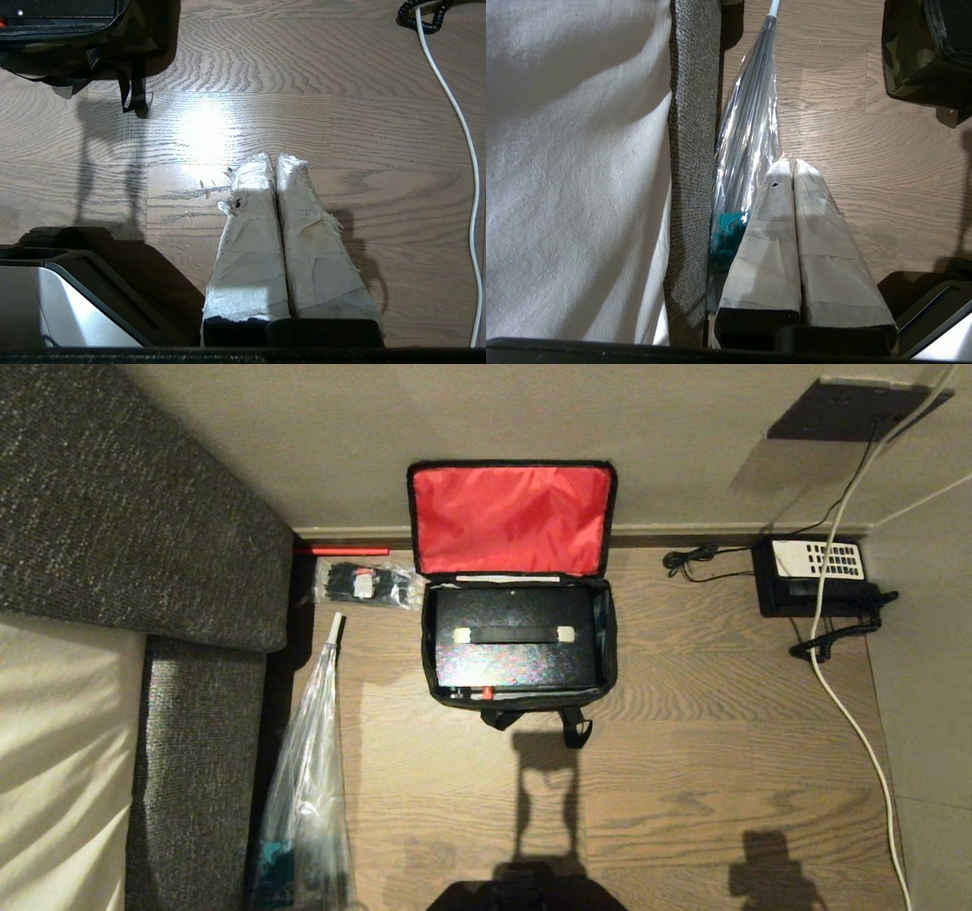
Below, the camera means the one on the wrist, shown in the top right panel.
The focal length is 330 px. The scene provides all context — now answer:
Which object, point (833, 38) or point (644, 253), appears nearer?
point (644, 253)

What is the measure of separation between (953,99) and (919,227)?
0.761 feet

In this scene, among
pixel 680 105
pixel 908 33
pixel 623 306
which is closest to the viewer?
pixel 623 306

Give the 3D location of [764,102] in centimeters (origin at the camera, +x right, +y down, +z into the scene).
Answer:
(6.3, -14.0, 58.7)

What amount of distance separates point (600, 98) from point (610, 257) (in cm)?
8.1

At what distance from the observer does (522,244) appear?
0.410 feet

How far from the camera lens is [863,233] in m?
0.58

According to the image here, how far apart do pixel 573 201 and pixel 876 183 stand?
0.54 m

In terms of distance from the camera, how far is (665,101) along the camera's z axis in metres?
0.27

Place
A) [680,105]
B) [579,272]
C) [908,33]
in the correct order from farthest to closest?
[908,33]
[680,105]
[579,272]

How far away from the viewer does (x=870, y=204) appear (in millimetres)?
581

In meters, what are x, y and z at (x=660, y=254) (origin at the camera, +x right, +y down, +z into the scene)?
(-0.050, 0.055, 0.252)

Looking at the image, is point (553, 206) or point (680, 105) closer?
point (553, 206)

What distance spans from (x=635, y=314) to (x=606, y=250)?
6.6cm

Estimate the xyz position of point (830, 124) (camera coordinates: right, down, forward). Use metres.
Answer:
(0.185, -0.106, 0.596)

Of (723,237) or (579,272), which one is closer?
(579,272)

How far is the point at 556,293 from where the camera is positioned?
0.14 metres

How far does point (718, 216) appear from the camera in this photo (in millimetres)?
533

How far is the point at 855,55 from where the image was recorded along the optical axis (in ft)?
1.95

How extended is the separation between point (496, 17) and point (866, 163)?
22.47 inches

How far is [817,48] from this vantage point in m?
0.60

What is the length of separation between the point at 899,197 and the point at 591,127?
55.4 cm

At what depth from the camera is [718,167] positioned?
555 millimetres
